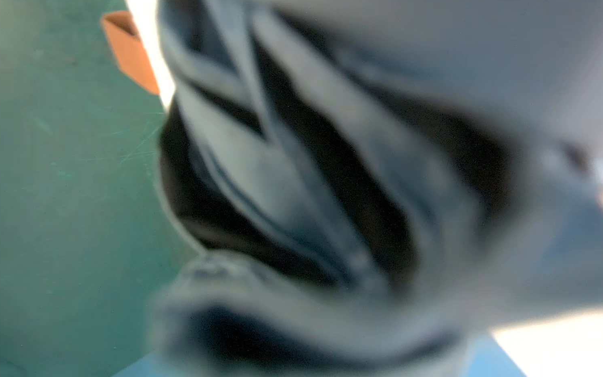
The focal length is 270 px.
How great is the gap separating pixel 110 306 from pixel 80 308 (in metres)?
0.028

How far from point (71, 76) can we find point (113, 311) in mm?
244

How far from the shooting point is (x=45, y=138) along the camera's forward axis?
5.74 inches

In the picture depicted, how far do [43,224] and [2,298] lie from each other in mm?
77

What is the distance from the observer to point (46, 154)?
0.499ft

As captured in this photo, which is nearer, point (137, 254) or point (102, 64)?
point (102, 64)

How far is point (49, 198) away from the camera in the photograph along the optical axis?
17.0 centimetres

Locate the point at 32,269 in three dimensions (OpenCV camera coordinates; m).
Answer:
(-0.205, 0.057, 0.197)

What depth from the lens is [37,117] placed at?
0.137 meters

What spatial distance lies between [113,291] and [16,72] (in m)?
0.210

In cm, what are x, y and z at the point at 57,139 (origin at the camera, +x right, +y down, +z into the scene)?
(-14.5, -2.7, 15.0)

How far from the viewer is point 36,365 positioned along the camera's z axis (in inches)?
10.68

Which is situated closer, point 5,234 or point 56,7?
point 56,7

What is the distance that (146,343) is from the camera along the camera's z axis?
37.0cm

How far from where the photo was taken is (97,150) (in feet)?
0.546

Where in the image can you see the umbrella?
(316, 147)

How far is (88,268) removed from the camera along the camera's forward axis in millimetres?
227

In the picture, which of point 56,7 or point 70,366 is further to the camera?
point 70,366
